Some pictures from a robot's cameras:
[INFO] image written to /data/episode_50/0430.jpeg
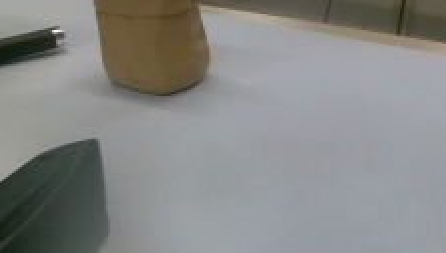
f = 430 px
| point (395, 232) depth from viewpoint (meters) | 0.20 |
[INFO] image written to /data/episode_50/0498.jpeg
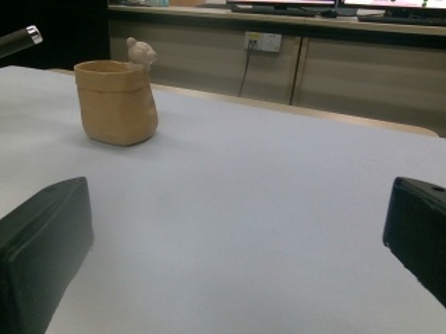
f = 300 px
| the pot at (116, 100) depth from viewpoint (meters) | 0.30 |
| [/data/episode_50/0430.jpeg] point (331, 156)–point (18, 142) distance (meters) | 0.19 |
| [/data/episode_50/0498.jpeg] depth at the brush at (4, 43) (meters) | 0.33 |
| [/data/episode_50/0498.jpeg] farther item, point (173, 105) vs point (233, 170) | point (173, 105) |
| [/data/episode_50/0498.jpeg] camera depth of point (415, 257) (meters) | 0.08 |
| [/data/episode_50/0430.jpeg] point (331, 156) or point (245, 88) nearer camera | point (331, 156) |
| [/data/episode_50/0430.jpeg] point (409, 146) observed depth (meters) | 0.26 |
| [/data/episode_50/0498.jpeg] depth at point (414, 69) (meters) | 1.29 |
